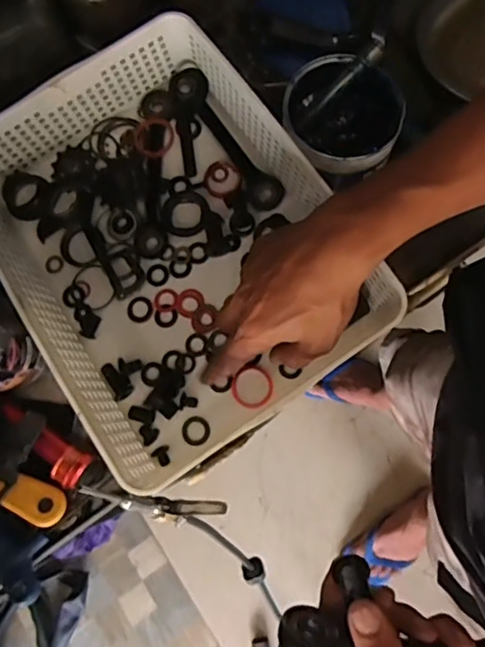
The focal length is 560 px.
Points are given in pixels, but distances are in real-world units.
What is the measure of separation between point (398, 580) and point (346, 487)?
8.30 inches

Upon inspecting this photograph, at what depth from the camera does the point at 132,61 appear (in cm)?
48.3

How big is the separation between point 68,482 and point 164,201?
0.25 metres

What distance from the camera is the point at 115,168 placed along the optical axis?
20.53 inches

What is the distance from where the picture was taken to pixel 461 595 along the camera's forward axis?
598 millimetres

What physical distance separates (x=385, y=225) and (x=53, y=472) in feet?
1.08

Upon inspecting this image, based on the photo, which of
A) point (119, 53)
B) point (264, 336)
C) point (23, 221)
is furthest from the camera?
point (23, 221)

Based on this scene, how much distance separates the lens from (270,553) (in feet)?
4.15

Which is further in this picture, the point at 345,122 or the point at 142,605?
the point at 142,605

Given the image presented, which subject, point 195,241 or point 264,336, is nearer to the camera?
point 264,336

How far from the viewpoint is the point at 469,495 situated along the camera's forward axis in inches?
19.14

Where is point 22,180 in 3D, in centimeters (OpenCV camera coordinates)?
(-20.6, -13.5, 52.1)

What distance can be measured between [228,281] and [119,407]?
5.56 inches

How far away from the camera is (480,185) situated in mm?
363

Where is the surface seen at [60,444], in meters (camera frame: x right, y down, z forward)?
(-0.152, 0.099, 0.490)

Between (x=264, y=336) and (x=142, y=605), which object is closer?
(x=264, y=336)

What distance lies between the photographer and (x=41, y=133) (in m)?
0.50

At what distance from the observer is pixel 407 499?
1.33 metres

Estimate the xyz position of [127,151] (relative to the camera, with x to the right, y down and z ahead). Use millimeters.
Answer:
(-111, -165, 530)

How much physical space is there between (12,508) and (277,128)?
37.2cm

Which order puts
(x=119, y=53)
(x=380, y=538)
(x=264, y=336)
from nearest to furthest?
1. (x=264, y=336)
2. (x=119, y=53)
3. (x=380, y=538)

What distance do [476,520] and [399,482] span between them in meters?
0.90

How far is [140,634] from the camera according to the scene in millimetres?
1305
